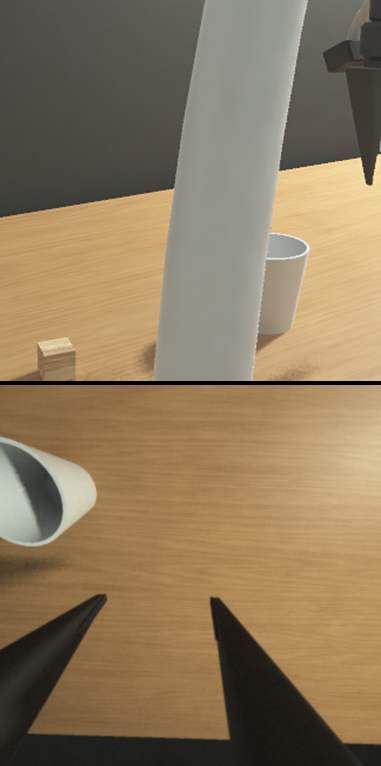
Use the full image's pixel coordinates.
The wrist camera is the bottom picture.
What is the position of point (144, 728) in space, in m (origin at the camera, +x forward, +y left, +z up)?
(0.443, 0.098, -0.330)

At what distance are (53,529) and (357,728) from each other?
646 millimetres

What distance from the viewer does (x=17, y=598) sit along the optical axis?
297 millimetres

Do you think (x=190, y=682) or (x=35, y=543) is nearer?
(x=35, y=543)

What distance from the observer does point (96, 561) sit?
0.883 feet

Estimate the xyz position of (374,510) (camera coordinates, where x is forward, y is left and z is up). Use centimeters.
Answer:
(23.7, -21.1, 7.4)

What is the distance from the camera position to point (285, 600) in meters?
0.29

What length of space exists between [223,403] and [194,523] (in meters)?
0.12

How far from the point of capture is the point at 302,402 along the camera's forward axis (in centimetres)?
19.4

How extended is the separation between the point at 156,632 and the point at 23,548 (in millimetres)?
209

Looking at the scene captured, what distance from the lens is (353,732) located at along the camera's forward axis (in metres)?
0.44

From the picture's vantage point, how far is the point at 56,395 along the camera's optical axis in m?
0.19

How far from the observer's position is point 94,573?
27.7 cm

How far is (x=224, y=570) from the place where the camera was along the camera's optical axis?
27.3cm

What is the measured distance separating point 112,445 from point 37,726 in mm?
570

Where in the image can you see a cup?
[23, 490]
